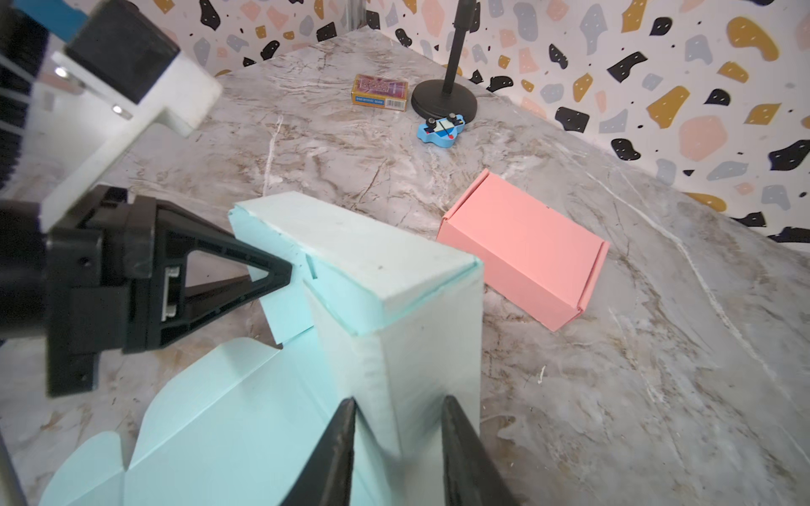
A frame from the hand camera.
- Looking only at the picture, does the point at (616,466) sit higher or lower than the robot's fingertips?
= lower
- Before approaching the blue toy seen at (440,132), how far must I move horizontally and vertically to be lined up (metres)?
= 0.068 right, 0.044 up
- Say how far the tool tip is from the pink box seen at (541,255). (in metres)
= 0.243
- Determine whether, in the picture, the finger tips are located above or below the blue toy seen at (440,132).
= below
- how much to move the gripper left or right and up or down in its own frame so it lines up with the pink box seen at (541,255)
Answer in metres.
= 0.146 right, 0.045 down
